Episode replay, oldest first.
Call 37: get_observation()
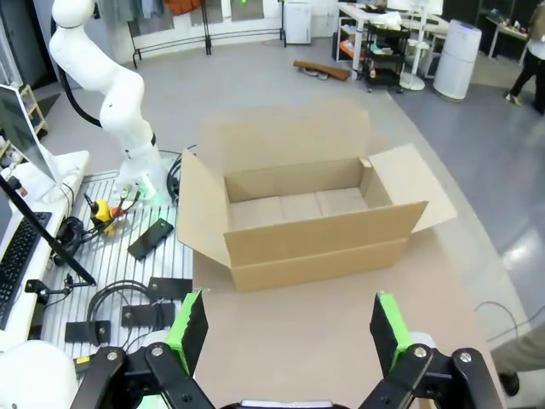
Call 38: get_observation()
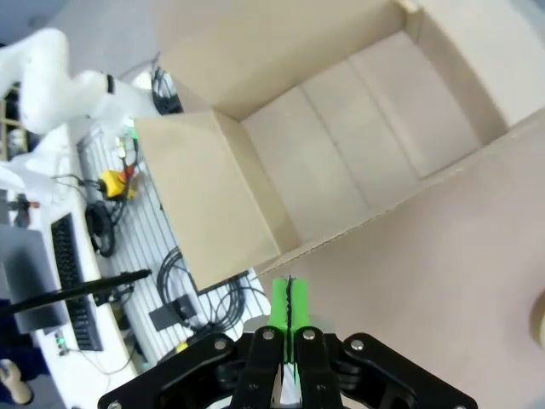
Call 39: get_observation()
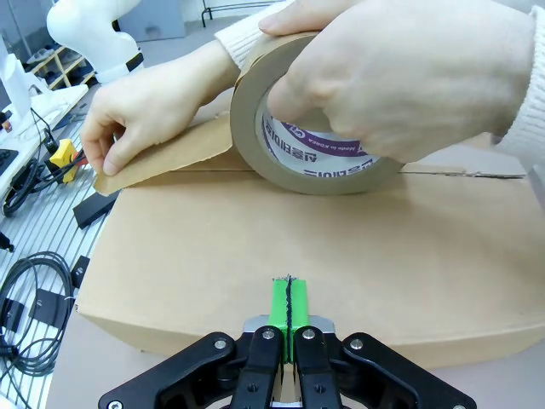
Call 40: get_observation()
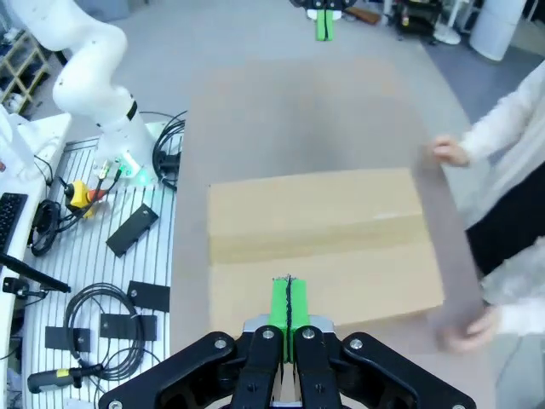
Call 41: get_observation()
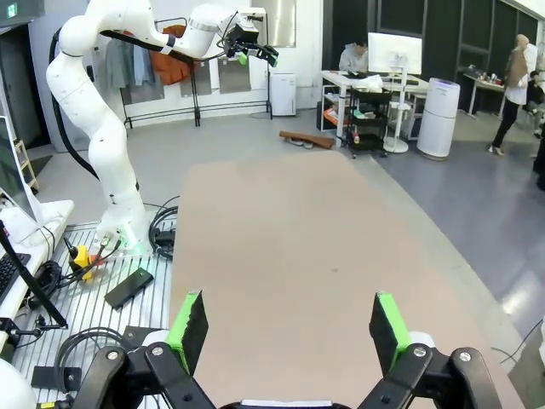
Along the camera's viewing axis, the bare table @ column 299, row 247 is 28.4 in out.
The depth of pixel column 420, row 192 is 99.1 in.
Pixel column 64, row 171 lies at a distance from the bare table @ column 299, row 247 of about 137.7 in.
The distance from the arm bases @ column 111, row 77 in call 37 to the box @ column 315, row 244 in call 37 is 25.8 in.
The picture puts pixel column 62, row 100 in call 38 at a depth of 18.6 in.
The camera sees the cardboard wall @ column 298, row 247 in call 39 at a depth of 7.5 in.
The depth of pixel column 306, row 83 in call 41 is 159.4 in.
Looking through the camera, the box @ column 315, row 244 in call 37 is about 20.3 in away.
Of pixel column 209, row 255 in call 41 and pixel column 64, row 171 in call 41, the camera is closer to pixel column 209, row 255 in call 41.
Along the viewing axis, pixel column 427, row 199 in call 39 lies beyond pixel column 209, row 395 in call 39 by 4.5 in.
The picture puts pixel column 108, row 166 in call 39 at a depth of 9.6 in.
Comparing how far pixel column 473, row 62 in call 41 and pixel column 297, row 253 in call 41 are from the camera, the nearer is pixel column 297, row 253 in call 41.
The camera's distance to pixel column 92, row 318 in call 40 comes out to 25.3 in.
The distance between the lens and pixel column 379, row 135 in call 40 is 26.7 in.
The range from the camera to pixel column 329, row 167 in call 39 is 8.2 in.
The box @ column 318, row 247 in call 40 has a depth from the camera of 17.8 in.
